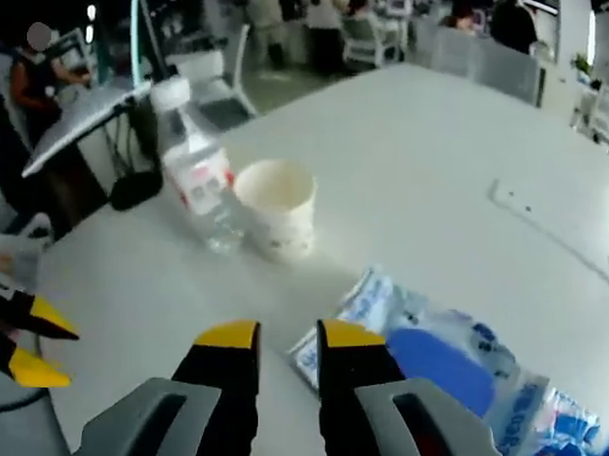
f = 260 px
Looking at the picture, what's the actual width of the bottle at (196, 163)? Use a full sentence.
The real-world width of the bottle at (196, 163) is close to 51 millimeters.

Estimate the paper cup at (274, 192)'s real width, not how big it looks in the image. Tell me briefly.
Measured across, the paper cup at (274, 192) comes to 53 millimeters.

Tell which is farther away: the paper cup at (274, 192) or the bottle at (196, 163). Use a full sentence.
Seen from the camera, of the paper cup at (274, 192) and the bottle at (196, 163) the further one is the paper cup.

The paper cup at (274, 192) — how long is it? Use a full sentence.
At full length, the paper cup at (274, 192) measures close to 91 millimeters.

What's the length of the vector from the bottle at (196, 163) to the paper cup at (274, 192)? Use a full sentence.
The straight-line distance between the bottle at (196, 163) and the paper cup at (274, 192) is 82 millimeters.

